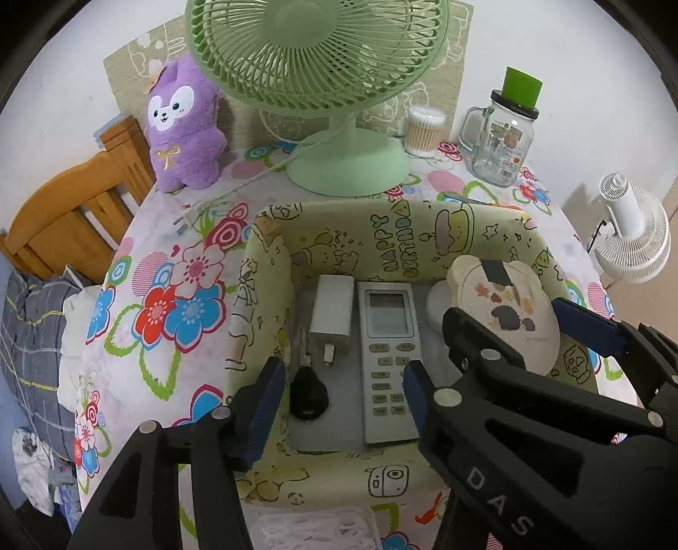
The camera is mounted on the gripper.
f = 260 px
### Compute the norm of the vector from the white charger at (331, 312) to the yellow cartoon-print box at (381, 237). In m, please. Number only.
0.060

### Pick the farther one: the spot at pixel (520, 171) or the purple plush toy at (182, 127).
spot at pixel (520, 171)

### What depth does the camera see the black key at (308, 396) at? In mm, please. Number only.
175

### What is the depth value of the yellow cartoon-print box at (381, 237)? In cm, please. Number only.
16.8

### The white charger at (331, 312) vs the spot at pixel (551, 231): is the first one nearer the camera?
yes

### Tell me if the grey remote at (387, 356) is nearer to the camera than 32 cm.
yes

